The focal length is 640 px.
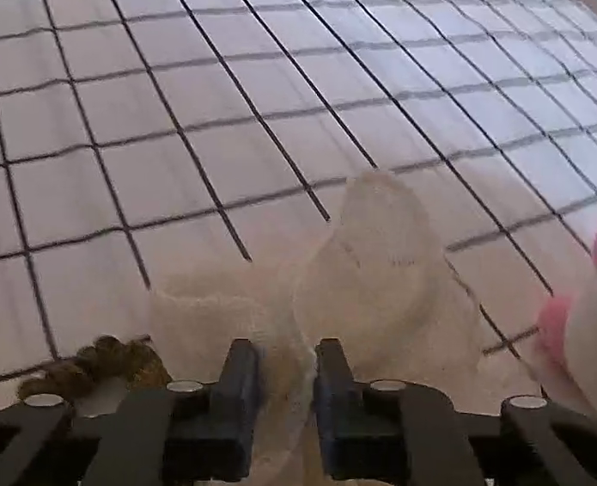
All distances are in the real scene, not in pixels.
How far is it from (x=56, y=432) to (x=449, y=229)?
21.5 centimetres

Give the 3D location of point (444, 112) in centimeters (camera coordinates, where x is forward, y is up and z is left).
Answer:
(33.2, 6.9, -7.8)

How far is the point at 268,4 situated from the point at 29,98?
0.537 feet

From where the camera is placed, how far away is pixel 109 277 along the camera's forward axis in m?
0.219

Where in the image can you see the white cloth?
(377, 266)

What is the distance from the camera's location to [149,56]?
12.15 inches

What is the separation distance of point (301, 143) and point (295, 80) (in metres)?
0.049

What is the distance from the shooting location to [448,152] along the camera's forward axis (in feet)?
1.013

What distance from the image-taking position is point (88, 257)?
22.3 cm

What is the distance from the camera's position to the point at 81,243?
226 mm

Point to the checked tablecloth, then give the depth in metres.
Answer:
[205,76], 0.307 metres

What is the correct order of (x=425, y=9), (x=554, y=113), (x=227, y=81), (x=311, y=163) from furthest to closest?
(x=425, y=9)
(x=554, y=113)
(x=227, y=81)
(x=311, y=163)

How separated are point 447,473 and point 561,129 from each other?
0.318 meters

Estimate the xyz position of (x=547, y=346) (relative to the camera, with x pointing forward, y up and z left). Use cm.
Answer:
(22.9, -4.0, -9.4)

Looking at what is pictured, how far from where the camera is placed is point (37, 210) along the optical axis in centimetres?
23.1

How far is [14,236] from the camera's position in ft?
0.723

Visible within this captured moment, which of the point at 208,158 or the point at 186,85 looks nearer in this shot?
the point at 208,158

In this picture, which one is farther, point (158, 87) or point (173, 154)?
point (158, 87)

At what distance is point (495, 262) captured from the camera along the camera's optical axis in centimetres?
26.4
